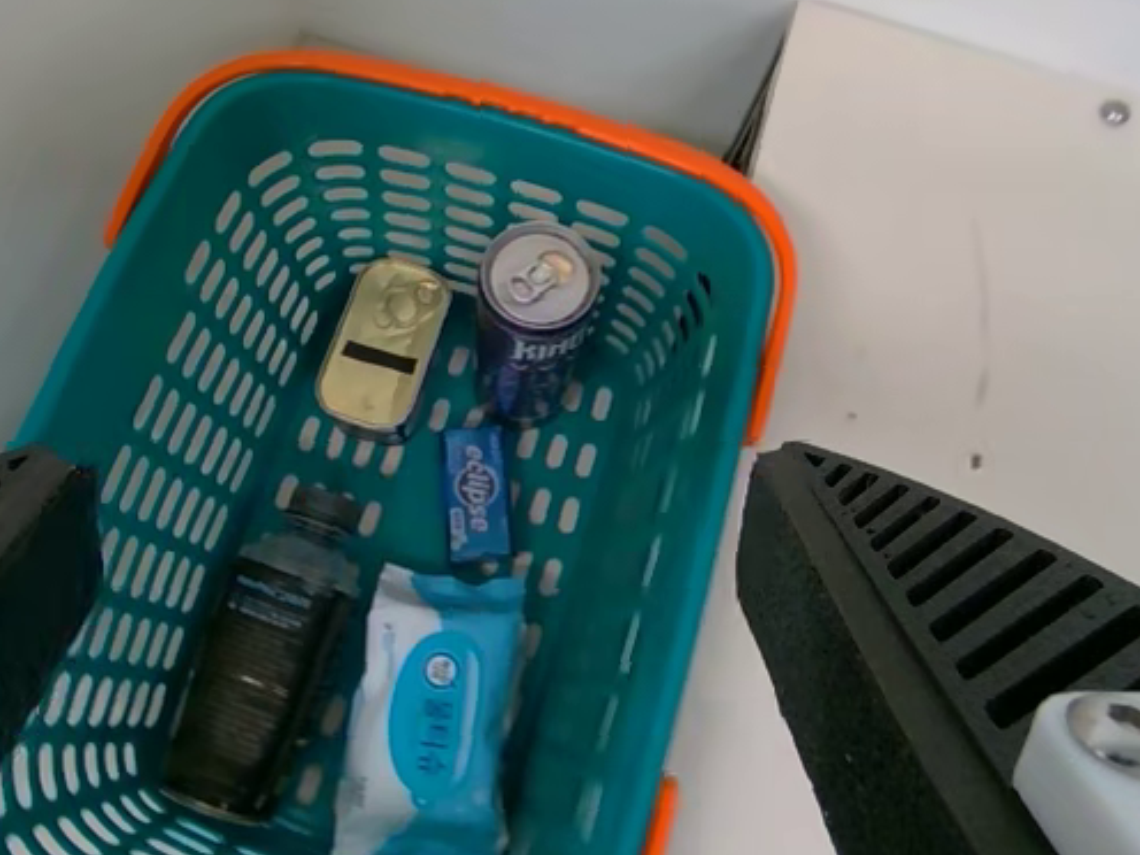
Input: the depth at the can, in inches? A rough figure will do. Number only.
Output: 16
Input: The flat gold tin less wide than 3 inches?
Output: Yep.
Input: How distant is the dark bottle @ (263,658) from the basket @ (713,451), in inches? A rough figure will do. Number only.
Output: 9
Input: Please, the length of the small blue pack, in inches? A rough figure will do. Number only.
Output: 3
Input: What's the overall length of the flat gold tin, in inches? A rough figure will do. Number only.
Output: 4
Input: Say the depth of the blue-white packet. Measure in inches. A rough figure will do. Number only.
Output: 17
